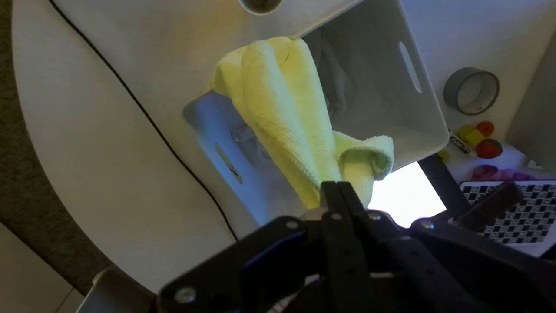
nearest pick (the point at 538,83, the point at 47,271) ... The point at 538,83.
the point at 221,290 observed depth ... 9 centimetres.
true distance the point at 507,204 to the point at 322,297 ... 87 centimetres.
